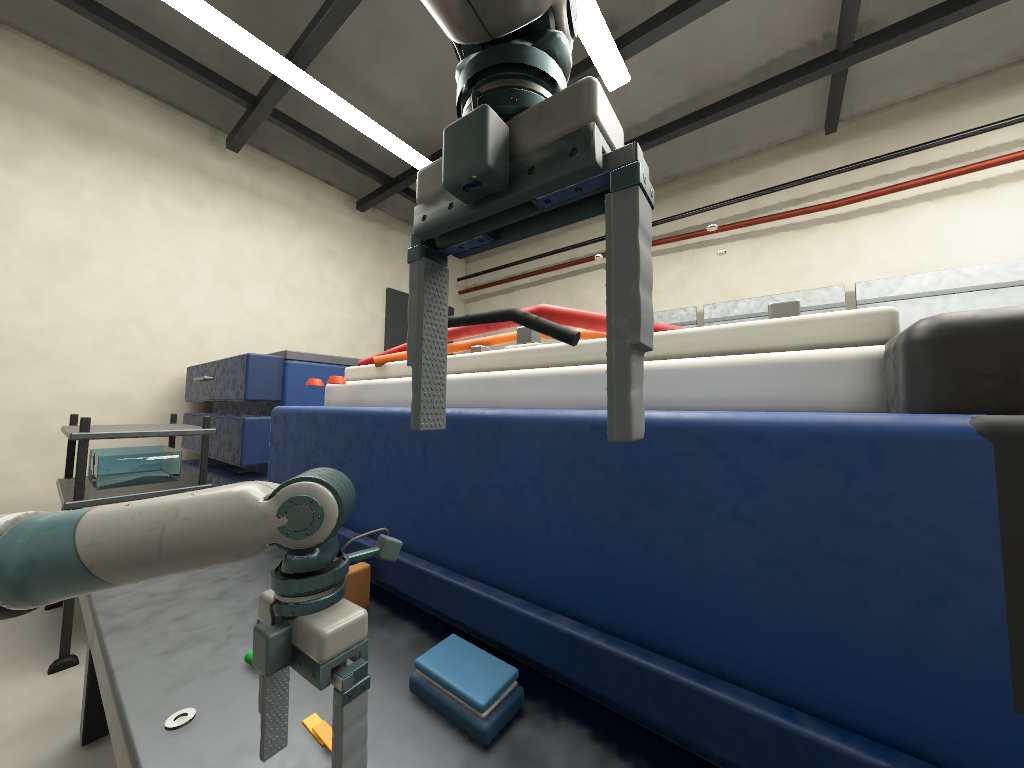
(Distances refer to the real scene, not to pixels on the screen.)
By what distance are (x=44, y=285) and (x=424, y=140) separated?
3.967m

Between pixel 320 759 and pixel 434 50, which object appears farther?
pixel 434 50

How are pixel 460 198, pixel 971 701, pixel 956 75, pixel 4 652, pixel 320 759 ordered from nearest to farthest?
pixel 460 198
pixel 971 701
pixel 320 759
pixel 4 652
pixel 956 75

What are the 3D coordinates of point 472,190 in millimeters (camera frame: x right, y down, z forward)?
(-22, -107, 198)

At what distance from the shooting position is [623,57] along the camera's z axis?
3052mm

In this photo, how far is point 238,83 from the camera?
12.059 ft

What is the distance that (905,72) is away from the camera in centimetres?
347.6

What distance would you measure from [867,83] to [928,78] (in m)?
0.543

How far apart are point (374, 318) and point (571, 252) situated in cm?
345.8

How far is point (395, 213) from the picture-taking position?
20.061 feet

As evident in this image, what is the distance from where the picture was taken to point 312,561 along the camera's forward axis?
1.100 feet

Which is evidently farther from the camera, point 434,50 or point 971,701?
point 434,50

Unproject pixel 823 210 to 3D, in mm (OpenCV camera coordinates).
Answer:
(3408, -1898, 3935)

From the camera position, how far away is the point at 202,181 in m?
4.165

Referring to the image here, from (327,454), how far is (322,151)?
16.544 ft

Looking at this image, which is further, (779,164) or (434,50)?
(779,164)

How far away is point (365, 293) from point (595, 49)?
434.1 centimetres

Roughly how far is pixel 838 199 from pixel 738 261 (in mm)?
1083

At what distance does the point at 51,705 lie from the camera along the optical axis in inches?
62.00

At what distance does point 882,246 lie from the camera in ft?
12.517

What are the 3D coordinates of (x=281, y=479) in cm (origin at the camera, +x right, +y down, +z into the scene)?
(-92.8, 38.4, 144.8)

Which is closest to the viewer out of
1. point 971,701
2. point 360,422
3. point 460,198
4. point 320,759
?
point 460,198

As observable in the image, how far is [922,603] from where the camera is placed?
406 mm
